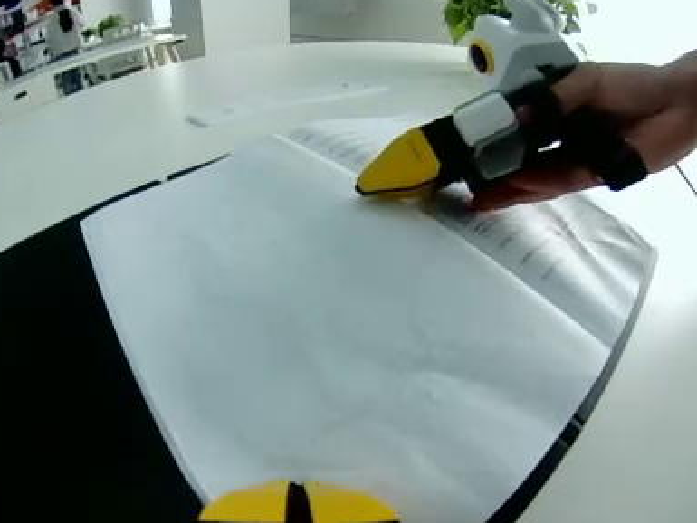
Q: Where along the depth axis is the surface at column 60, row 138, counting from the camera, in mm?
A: 404 mm
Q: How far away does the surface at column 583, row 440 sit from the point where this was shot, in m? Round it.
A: 0.13 m
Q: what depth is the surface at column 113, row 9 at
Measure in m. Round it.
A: 4.38 m
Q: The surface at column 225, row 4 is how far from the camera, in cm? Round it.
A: 218 cm
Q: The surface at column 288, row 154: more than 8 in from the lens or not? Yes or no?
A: yes
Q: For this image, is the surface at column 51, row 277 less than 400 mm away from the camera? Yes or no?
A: yes
